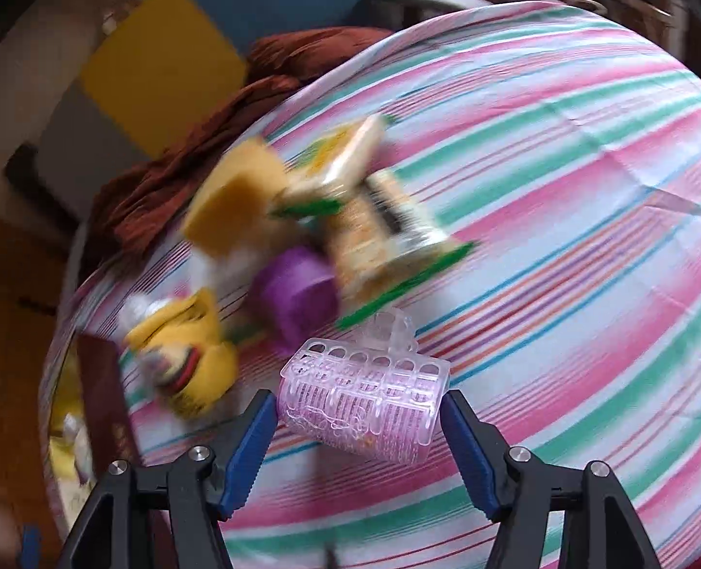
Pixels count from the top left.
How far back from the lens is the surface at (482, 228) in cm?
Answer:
Around 15.2 cm.
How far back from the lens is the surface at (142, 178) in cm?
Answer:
Around 26.1 cm.
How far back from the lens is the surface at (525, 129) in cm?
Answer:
Around 16.4 cm.
